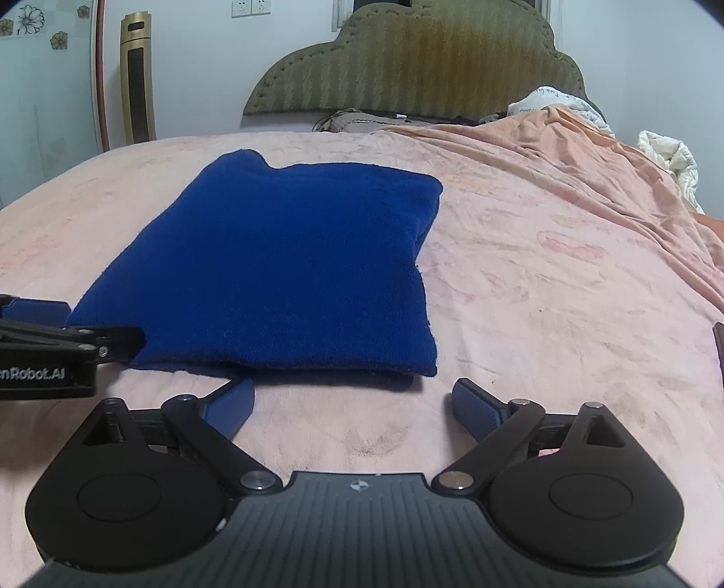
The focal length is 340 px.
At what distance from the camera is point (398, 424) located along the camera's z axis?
135 millimetres

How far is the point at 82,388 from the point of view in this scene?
4.11 inches

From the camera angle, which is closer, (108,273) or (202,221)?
(108,273)

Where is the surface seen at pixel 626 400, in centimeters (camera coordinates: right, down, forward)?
(14.8, 5.5, 13.8)

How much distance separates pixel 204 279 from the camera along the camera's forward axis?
0.177 metres

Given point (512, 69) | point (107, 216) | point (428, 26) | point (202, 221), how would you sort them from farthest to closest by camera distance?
point (512, 69), point (428, 26), point (107, 216), point (202, 221)

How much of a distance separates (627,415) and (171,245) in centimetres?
29.6

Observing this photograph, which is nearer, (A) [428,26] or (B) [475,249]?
(B) [475,249]

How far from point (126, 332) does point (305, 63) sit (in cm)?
146.1

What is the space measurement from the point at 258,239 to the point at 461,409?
0.506 feet

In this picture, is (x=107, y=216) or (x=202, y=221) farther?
(x=107, y=216)

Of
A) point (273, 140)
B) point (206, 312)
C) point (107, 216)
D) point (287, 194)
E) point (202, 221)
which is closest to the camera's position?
point (206, 312)

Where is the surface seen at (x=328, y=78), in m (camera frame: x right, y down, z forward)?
(-0.138, -0.964, 1.217)

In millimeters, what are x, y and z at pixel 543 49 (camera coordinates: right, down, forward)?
(958, -1325, 1192)

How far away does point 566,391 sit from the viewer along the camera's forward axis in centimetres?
14.7

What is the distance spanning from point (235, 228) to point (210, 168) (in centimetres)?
12.2

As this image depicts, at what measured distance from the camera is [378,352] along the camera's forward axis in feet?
0.483

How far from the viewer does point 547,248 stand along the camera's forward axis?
0.899ft

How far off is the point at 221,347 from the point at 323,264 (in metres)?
0.075

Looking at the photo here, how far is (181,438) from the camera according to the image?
2.74 inches

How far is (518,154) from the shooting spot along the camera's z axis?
505mm

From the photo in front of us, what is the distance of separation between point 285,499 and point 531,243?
0.979ft

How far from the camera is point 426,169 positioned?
0.444 metres
